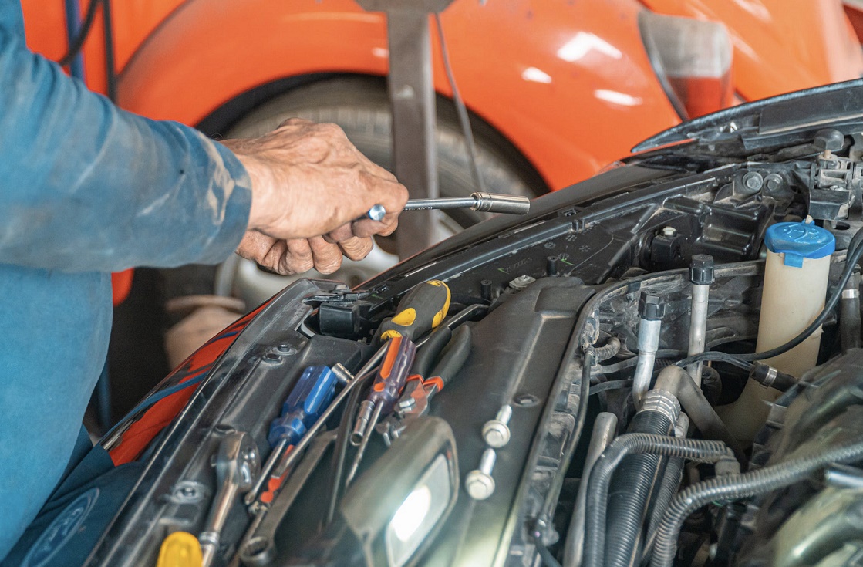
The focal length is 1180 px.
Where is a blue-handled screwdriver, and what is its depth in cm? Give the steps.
Location: (294, 423)
Endpoints: (251, 502), (325, 366)
Size in pixels = sqrt((325 - 251)^2 + (502 - 366)^2) = 155 px
True size ≈ 14.7 cm
Depth = focal length * true size / size in pixels = 1180 * 14.7 / 155 = 111.9 cm
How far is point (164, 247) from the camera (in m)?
1.005
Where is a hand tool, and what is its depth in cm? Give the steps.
Location: (463, 203)
Endpoints: (366, 213), (530, 201)
Size in pixels = sqrt((530 - 366)^2 + (213 - 201)^2) = 164 px
True size ≈ 18.2 cm
Depth = focal length * true size / size in pixels = 1180 * 18.2 / 164 = 131.0 cm
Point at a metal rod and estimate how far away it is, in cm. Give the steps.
Location: (328, 413)
Endpoints: (277, 474), (384, 345)
Size in pixels = sqrt((384 - 277)^2 + (474 - 345)^2) = 168 px
True size ≈ 15.5 cm
Depth = focal length * true size / size in pixels = 1180 * 15.5 / 168 = 108.9 cm
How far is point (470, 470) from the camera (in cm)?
103.8
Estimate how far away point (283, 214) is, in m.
1.081
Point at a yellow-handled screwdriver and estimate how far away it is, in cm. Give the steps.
Location: (418, 312)
Endpoints: (382, 340), (448, 288)
Size in pixels = sqrt((448 - 382)^2 + (340 - 288)^2) = 84 px
True size ≈ 9.0 cm
Depth = focal length * true size / size in pixels = 1180 * 9.0 / 84 = 126.4 cm
